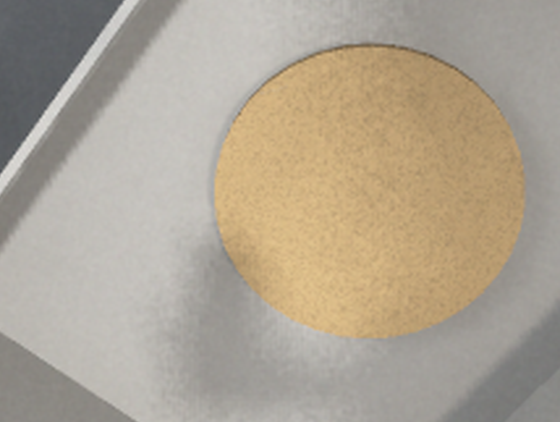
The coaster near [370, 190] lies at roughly 29.6 cm from the camera.
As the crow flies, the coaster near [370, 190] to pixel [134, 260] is 7.2 cm.
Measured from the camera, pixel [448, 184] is 29.4 cm away.
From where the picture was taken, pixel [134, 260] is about 31.3 cm away.
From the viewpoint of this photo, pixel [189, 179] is 30.3 cm away.
